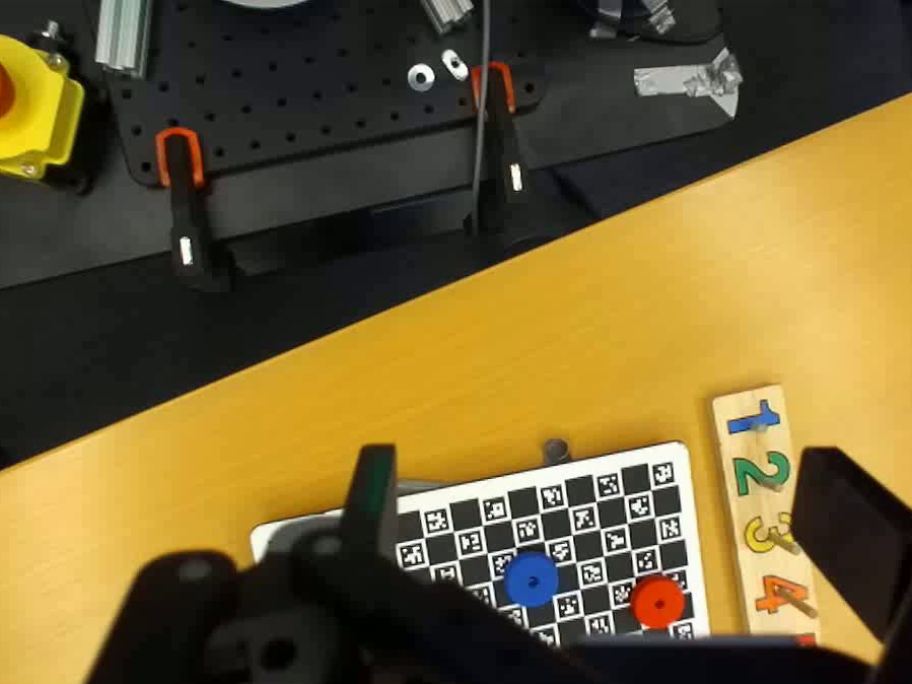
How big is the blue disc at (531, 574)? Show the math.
Actual span ≈ 3.7 cm
Opposite edges: (531, 552), (531, 606)
Apparent span = 606 - 552 = 54 px
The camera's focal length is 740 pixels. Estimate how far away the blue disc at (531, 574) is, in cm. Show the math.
Depth = focal length × actual span / apparent span = 740 × 3.7 / 54 = 50.7 cm
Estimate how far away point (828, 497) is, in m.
0.14
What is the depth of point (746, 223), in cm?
52.0
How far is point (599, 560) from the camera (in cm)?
51.1
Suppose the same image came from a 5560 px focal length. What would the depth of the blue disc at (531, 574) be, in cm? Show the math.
Depth = focal length × actual span / apparent span = 5560 × 3.7 / 54 = 381.0 cm
